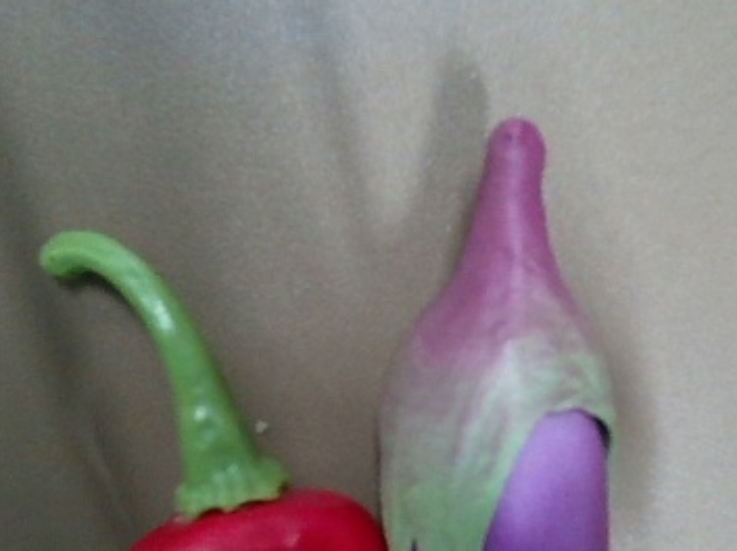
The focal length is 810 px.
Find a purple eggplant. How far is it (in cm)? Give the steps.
Pixel: (495, 410)
Edge pixels: (383, 499), (606, 499)
Span in the image = 606 − 383 = 223 px
True span ≈ 3.3 cm
Depth = focal length × true span / span in the image = 810 × 3.3 / 223 = 12.0 cm
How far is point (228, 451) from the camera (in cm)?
13.0
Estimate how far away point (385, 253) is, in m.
0.136
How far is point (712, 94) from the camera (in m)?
0.137
